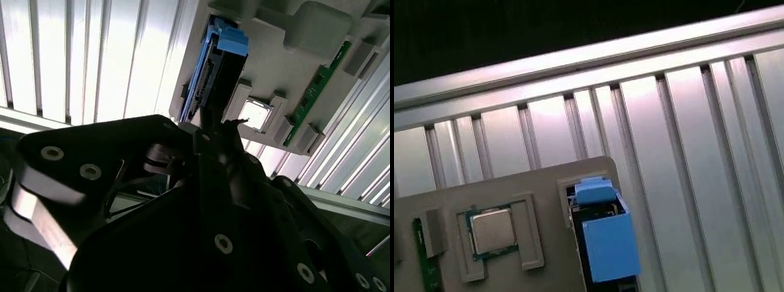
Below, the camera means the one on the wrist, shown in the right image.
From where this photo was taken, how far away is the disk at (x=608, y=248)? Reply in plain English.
It's roughly 16.1 centimetres from the lens.
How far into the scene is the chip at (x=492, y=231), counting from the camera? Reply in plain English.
Estimated at 29.8 centimetres.
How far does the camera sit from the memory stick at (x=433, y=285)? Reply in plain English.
That's 28.8 centimetres.
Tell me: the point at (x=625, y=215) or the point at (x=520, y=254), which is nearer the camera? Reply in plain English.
The point at (x=625, y=215).
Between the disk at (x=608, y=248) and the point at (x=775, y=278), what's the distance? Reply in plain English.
Just about 22.4 centimetres.
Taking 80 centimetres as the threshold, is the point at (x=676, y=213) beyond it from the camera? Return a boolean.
false
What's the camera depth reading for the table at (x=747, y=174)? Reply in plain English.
The depth is 32.3 centimetres.
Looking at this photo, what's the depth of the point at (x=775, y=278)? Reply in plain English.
It's 31.6 centimetres away.
